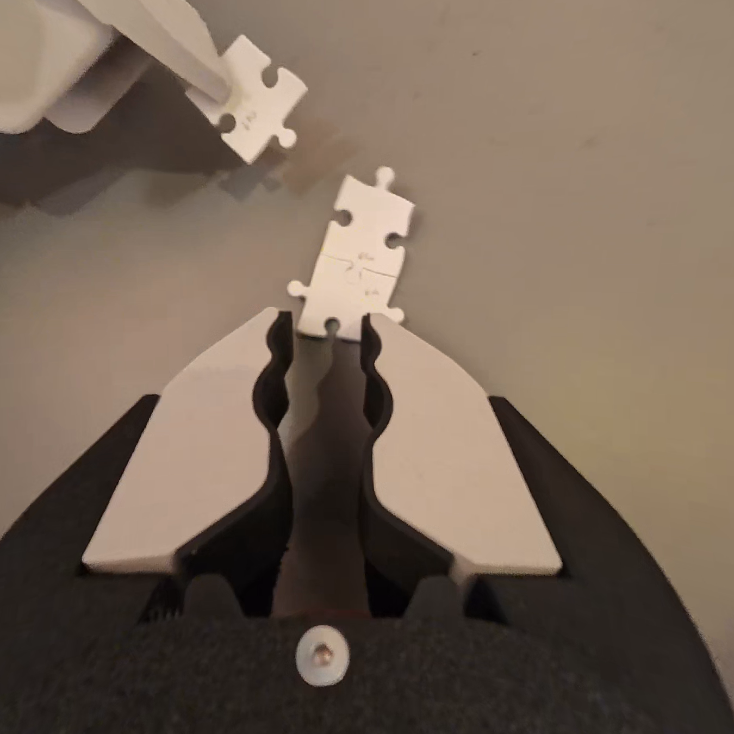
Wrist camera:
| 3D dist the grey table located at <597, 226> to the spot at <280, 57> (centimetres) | 13.4 |
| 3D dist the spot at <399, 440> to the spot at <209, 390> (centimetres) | 4.2 |
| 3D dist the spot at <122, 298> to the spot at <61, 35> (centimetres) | 8.0 |
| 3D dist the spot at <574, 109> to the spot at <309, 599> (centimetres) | 18.7 |
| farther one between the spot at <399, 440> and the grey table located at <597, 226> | grey table located at <597, 226> |
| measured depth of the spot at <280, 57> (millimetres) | 167 |
